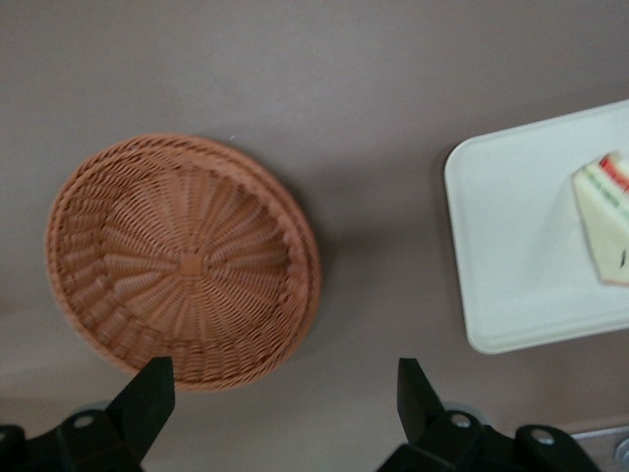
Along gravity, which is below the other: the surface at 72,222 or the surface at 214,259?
The surface at 214,259.

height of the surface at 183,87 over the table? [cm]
Around 0.0cm.

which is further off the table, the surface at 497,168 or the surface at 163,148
The surface at 163,148.

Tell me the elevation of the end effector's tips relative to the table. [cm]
Around 28.1cm.

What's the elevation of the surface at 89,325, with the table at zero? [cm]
Around 4.7cm.

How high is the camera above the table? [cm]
Around 42.0cm.

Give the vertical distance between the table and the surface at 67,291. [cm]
Around 4.9cm.

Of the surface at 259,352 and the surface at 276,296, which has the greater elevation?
The surface at 259,352.

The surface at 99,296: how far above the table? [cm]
Around 2.5cm.

